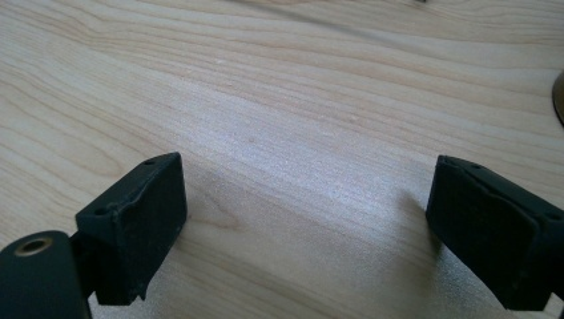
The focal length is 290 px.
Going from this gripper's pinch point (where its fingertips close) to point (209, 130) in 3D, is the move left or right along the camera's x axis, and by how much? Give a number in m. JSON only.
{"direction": "left", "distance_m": 0.038}

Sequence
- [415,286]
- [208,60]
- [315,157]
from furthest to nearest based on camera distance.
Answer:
[208,60], [315,157], [415,286]

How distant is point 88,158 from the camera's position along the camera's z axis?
0.362 feet

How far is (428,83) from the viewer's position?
12.6 centimetres

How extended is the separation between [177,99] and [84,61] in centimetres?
5.2

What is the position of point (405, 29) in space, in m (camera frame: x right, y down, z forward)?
(0.060, -0.063, 0.141)

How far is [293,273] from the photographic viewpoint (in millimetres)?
92

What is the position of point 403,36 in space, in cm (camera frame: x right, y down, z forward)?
(5.9, -5.9, 13.9)

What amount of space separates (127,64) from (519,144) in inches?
6.67

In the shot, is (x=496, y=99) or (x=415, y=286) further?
(x=496, y=99)

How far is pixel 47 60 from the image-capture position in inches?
5.24

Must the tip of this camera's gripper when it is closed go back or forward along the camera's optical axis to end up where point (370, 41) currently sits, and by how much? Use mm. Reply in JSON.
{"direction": "forward", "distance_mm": 25}

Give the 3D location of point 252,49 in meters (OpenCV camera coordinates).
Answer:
(-0.014, -0.051, 0.135)

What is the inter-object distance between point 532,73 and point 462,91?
0.117 feet

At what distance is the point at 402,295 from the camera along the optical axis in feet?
0.291

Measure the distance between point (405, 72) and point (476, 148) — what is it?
0.144 feet

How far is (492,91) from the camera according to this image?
0.407 feet

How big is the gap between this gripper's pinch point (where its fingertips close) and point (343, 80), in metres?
0.047

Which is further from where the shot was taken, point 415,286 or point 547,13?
point 547,13

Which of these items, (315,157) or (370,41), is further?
(370,41)

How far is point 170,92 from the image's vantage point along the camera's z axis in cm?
12.4

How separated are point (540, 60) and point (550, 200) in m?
0.071

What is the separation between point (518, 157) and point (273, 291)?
4.09 inches

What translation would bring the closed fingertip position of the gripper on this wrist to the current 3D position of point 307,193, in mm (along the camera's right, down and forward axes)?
(1, 6, -9)

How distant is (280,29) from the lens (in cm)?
14.1

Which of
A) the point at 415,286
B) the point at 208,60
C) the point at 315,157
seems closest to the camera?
the point at 415,286

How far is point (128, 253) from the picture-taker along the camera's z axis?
2.37 inches
